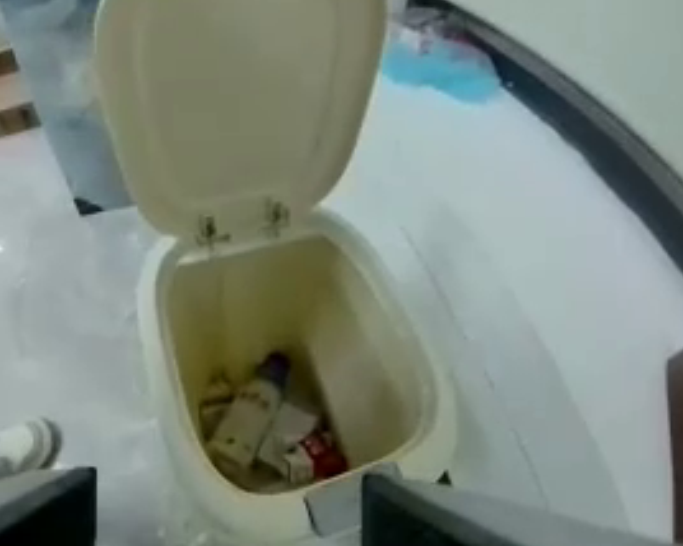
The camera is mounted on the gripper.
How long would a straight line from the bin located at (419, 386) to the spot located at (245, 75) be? around 10 inches
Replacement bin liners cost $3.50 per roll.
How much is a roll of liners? A roll of liners costs $3.50.
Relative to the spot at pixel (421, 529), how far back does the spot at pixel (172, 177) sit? around 8 inches
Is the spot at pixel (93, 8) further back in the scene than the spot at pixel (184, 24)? yes
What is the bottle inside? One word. Bin
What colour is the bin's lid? The bin's lid is cream or off-white.
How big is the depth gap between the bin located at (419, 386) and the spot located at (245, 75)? around 3 inches
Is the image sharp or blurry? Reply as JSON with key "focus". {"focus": "blurry"}
